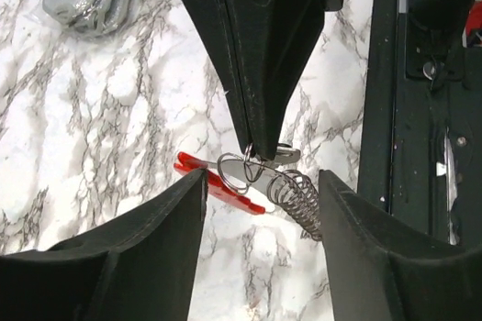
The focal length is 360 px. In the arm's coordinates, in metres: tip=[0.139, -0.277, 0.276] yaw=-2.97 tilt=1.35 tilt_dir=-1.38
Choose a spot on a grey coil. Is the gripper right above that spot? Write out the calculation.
Grey coil: at (297, 198)
Where the gripper would land: (299, 261)
Error right in the picture ≈ 0.012 m
Error up in the picture ≈ 0.007 m
Picture right, in the arm's axes = (cos(yaw), sin(yaw)) = (cos(-2.97), sin(-2.97)) = (-0.985, -0.171)
Picture up, in the arm's axes = (-sin(yaw), cos(yaw)) = (0.171, -0.985)
Move = error right · picture right + error up · picture up = 0.012 · (-0.985, -0.171) + 0.007 · (0.171, -0.985) = (-0.011, -0.009) m
Goal = tip + move = (0.139, -0.277) + (-0.011, -0.009) = (0.128, -0.286) m
Distance to move = √((-0.011)² + (-0.009)²) = 0.014 m
Lined up (within 0.02 m)? 0.014 < 0.02, so yes
